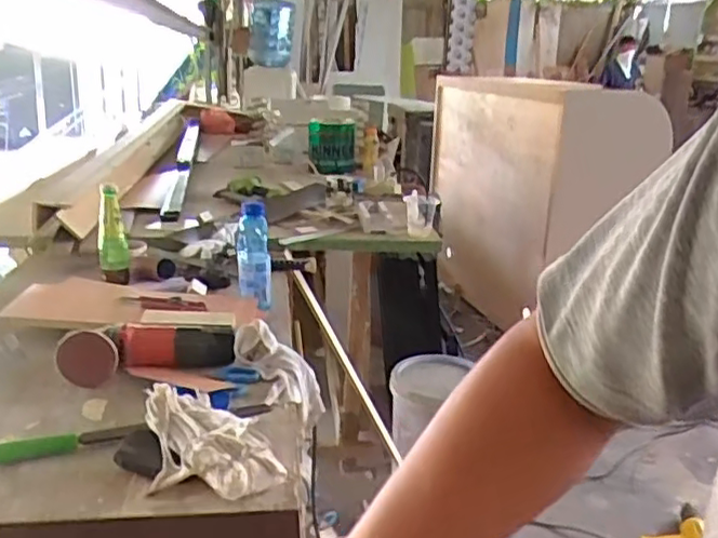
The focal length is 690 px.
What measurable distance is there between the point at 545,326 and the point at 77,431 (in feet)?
2.40

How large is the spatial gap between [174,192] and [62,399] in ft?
4.67

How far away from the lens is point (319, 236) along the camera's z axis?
68.14 inches

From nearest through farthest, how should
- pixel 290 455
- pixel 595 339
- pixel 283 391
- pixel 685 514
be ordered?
pixel 595 339 < pixel 290 455 < pixel 283 391 < pixel 685 514

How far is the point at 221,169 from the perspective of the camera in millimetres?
2548

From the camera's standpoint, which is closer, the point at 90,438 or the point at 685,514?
the point at 90,438

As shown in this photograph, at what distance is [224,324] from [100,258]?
0.49 meters

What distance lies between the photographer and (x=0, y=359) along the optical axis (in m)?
1.10

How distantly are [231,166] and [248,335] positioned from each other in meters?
1.62

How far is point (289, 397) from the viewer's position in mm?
1026

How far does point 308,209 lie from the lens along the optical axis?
6.214 feet

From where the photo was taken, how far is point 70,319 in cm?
116.6

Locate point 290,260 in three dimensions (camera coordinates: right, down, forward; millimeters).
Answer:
(-158, -19, 1598)

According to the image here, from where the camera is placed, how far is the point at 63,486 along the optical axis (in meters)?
0.81

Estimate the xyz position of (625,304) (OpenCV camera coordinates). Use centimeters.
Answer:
(12.5, 1.6, 32.4)

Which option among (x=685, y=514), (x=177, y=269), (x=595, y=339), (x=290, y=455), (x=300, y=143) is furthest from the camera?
(x=300, y=143)

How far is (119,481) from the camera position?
0.82 metres

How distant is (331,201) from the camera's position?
1.90 metres

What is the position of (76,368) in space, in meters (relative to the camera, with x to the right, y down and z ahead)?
(-0.422, 0.149, 1.036)

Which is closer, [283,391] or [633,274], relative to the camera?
[633,274]

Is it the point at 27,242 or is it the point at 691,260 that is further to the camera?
the point at 27,242

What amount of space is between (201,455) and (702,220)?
24.96 inches

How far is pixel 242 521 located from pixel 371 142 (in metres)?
2.25
